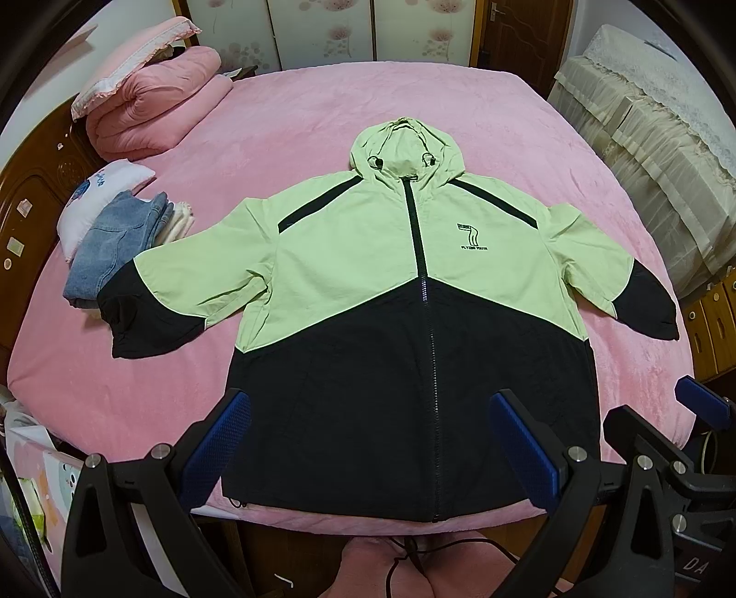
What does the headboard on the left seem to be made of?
Brown wood
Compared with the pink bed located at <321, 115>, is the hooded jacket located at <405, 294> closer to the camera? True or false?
true
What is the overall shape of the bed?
Rounded
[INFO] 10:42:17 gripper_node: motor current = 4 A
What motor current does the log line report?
The log line reports a motor current of 4 A.
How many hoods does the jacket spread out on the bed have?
One
